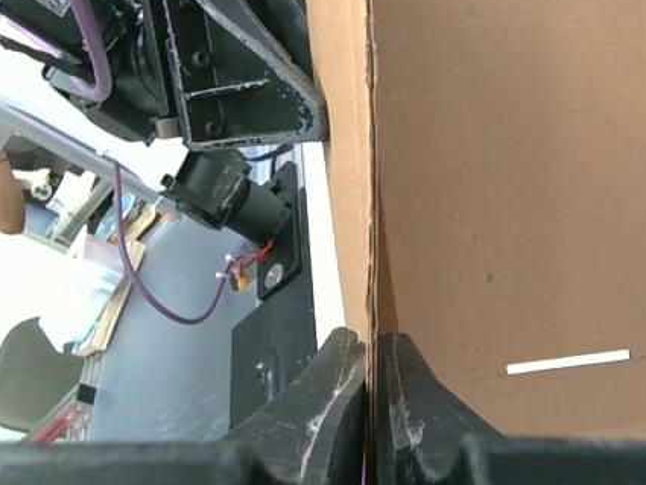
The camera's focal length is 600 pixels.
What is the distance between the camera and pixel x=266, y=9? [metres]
Close to 0.278 metres.
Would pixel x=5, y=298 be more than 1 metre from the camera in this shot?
yes
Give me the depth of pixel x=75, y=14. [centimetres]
Depth: 31.8 centimetres.
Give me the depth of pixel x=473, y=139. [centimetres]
Roughly 17.5 centimetres from the viewpoint.
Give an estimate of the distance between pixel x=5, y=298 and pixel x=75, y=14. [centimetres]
Close to 243.6 centimetres.
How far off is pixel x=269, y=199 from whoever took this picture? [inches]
Maybe 27.6 inches.
